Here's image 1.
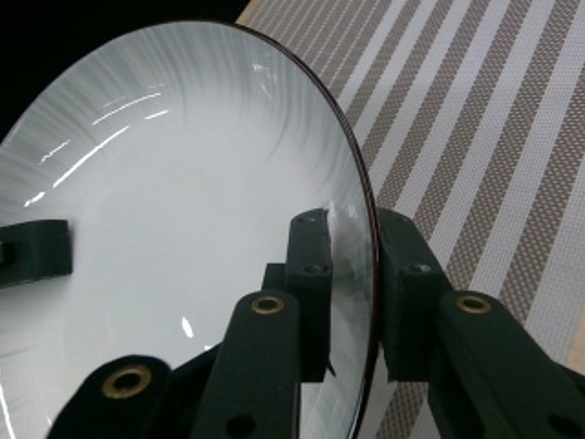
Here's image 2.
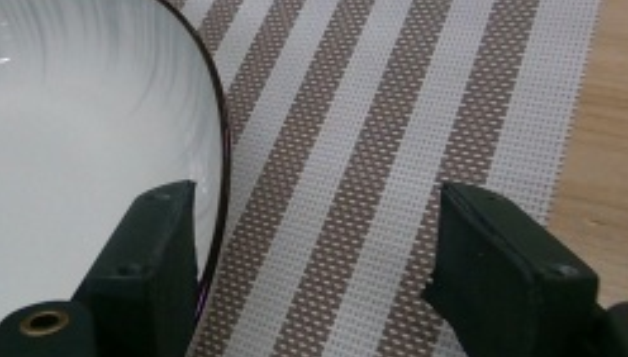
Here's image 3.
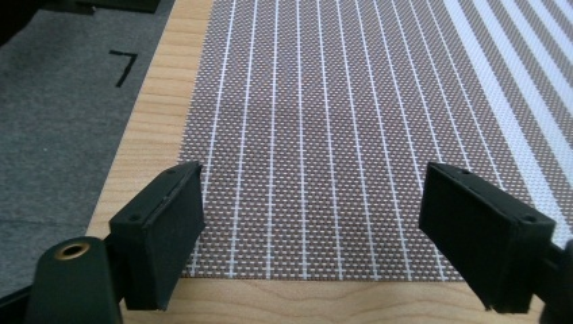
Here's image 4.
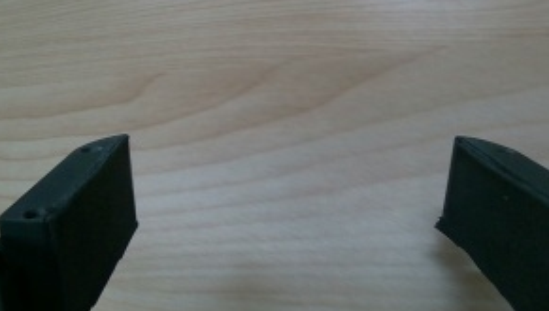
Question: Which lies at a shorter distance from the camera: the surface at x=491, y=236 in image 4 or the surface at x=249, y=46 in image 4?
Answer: surface at x=491, y=236 in image 4

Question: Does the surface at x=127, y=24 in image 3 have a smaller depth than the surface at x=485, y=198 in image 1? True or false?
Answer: false

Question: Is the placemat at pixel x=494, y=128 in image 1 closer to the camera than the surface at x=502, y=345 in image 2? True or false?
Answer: false

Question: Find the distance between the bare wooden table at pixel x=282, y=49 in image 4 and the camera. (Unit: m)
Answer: 0.158

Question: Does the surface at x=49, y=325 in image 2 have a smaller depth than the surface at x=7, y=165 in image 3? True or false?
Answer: true

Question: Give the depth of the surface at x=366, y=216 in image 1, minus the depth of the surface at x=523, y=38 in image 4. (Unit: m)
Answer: -0.040

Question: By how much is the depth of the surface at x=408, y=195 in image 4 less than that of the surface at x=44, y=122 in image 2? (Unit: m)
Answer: 0.058

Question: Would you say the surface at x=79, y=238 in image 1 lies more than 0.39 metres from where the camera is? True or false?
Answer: false

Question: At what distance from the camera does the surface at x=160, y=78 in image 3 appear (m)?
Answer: 0.140

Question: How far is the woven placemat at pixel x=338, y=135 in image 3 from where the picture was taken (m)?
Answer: 0.134

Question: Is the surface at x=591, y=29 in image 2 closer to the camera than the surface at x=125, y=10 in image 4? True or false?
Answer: true

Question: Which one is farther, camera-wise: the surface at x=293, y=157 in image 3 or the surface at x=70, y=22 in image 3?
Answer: surface at x=70, y=22 in image 3

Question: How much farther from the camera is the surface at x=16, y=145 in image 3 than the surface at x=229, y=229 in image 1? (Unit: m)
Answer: 0.655

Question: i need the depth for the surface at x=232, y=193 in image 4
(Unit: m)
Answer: 0.136

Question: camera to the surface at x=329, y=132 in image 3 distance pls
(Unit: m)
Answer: 0.134

